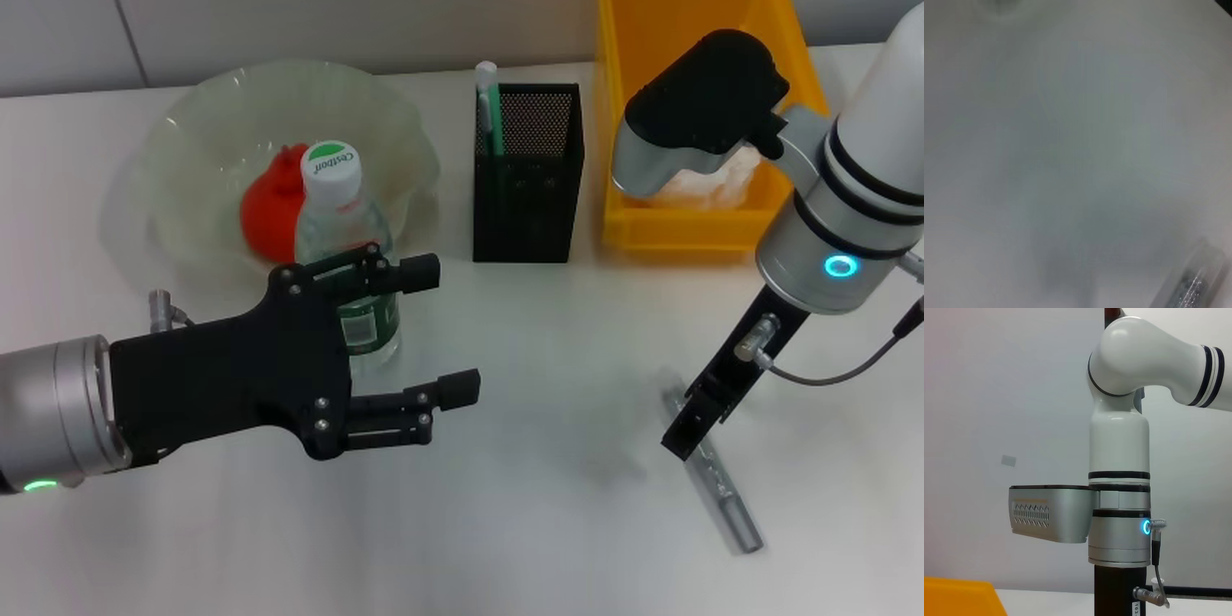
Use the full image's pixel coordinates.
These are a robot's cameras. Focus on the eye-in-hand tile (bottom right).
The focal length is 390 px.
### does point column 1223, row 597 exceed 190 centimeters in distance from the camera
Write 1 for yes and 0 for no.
1

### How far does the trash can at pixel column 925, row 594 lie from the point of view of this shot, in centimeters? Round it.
48 centimeters

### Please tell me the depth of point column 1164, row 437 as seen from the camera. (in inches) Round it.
98 inches

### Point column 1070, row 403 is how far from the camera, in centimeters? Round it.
79 centimeters

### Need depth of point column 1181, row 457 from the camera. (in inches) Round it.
98 inches

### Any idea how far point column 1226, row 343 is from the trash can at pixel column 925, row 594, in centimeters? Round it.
232 centimeters

